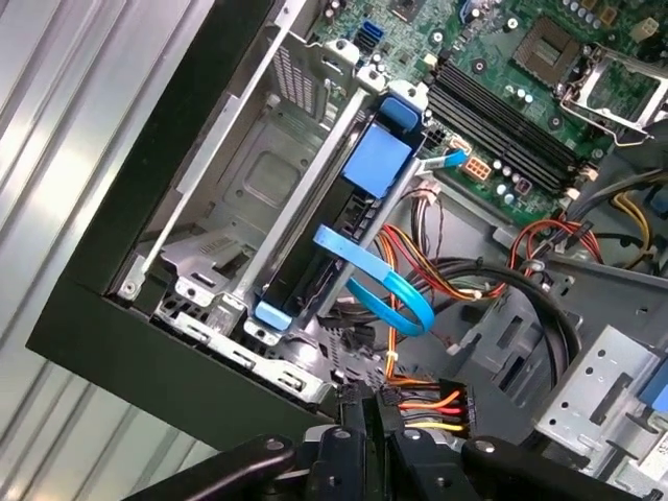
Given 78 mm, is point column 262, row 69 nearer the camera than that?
No.
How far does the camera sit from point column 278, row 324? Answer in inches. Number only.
7.2
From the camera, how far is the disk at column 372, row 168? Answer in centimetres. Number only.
18.2
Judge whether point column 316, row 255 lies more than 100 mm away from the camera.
Yes.
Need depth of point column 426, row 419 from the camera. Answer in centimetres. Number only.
17.6
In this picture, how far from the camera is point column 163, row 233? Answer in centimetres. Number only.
17.0
